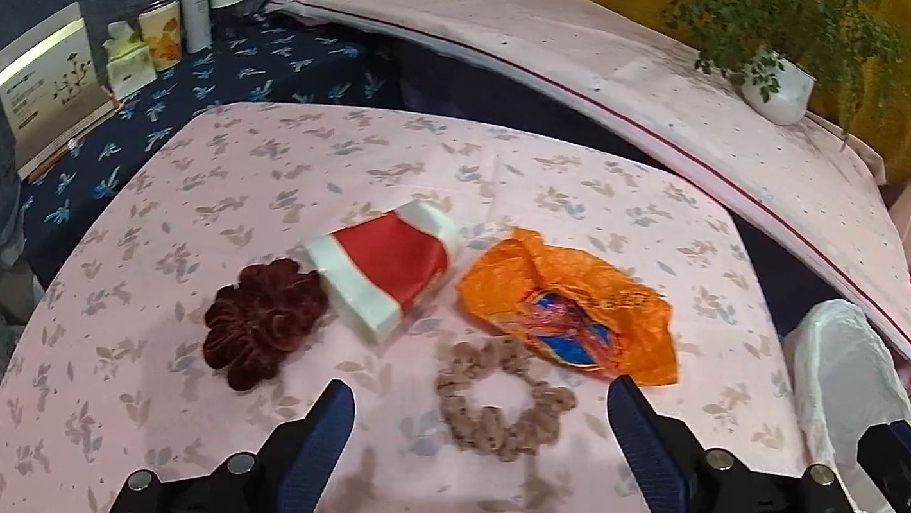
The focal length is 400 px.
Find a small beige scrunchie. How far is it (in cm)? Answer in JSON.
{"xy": [485, 434], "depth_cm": 20.5}
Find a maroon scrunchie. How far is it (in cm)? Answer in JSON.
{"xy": [260, 318], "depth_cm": 20.2}
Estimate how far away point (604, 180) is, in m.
0.378
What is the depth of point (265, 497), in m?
0.063
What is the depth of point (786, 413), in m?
0.230
